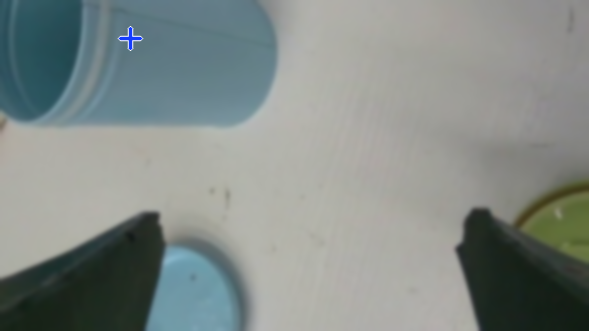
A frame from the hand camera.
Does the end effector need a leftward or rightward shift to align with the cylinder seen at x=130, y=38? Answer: Left
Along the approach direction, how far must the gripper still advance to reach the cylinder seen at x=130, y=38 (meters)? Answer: ~0.135 m
